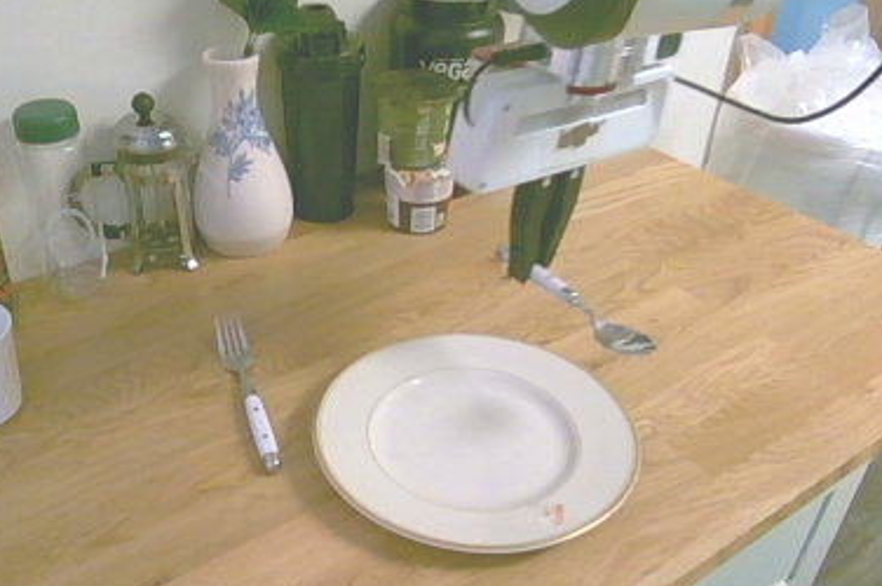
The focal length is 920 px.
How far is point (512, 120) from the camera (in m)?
0.630
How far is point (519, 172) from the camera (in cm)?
66.1
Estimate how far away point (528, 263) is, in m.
0.739
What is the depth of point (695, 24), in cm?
52.4
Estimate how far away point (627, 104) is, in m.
0.698
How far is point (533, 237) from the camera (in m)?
0.723
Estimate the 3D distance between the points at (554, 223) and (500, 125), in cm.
13.3
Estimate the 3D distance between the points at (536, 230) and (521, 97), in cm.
12.8
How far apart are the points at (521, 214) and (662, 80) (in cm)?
14.2
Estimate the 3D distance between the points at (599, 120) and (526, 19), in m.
0.199
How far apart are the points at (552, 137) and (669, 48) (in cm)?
10.7
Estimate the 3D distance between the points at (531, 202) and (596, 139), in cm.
6.7
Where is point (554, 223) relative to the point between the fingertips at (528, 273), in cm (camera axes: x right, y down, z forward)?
1.3, -3.6, -3.3
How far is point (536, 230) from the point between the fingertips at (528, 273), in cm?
5.2
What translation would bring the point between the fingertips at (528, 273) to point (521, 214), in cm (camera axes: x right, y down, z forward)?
-1.5, -4.2, -4.4
